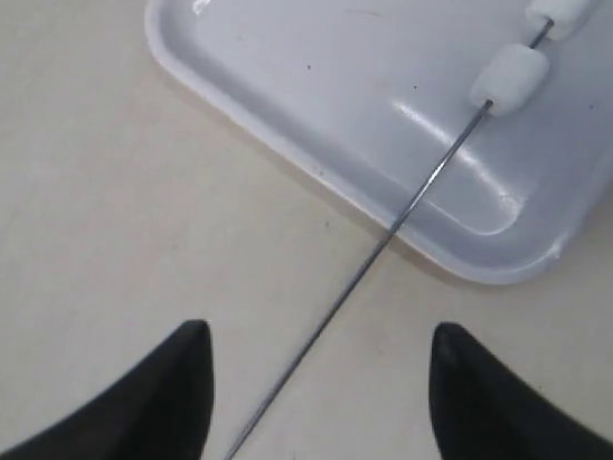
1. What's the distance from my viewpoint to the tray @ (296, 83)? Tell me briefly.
The tray @ (296, 83) appears at a camera distance of 22.7 cm.
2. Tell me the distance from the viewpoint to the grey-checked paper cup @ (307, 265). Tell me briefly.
No grey-checked paper cup in view, so I can't say.
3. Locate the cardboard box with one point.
I don't see any cardboard box in this image.
